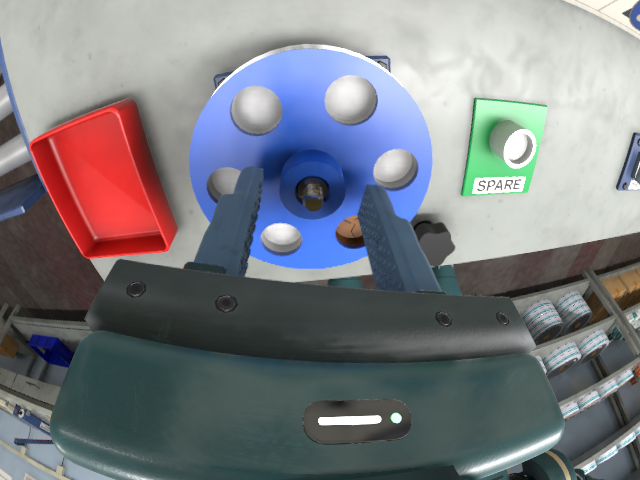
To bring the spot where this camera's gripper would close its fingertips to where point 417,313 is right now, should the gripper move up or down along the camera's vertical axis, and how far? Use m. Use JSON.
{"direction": "down", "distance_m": 0.042}

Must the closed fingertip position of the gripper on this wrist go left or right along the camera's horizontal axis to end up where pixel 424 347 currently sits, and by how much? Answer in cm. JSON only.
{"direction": "right", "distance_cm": 2.6}

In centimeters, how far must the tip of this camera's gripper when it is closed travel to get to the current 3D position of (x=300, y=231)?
4.1

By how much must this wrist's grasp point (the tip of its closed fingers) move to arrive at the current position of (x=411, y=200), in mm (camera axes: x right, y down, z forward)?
(59, 0, 25)

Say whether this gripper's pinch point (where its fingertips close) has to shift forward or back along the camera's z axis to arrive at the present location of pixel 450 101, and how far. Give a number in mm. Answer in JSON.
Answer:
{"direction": "forward", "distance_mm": 45}

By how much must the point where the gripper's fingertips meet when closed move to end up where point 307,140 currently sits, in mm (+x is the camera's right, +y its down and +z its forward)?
(-3, -27, -2)

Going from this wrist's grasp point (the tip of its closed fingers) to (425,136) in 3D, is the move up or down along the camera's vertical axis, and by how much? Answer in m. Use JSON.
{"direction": "up", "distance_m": 0.032}

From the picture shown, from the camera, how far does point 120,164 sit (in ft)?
0.677

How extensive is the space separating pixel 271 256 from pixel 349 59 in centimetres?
13.0

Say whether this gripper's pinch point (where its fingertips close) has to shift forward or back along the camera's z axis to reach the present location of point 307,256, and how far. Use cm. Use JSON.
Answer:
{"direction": "forward", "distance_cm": 4.8}

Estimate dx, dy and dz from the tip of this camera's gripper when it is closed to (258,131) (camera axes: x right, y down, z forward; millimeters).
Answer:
(-30, -34, 2)

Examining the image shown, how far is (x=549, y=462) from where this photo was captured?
0.319 metres

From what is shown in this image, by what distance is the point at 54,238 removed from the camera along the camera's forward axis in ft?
4.160

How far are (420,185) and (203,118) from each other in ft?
0.418

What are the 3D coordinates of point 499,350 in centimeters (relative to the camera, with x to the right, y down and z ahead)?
(4.4, 2.7, 6.1)

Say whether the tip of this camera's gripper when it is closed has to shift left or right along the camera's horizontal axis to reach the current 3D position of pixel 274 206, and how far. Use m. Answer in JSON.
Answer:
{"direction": "left", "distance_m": 0.023}

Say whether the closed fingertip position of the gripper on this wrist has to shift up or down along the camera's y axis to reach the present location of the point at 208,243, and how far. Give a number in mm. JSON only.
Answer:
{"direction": "down", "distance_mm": 25}

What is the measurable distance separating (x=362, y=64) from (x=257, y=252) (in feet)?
0.430

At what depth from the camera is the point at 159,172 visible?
0.720 feet

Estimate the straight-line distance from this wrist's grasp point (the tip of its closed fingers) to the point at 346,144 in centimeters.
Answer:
3.1
